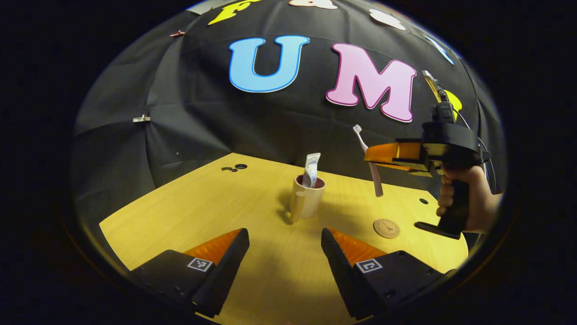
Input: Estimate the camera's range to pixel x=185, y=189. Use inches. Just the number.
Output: 14.3
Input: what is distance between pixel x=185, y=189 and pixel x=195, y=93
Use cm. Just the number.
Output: 52.1
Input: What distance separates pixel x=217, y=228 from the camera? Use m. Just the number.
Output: 0.257
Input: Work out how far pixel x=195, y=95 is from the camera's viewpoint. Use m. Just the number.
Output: 0.538
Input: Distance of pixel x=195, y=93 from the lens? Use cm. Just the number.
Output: 53.2
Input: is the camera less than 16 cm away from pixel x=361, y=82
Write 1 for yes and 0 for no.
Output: 0
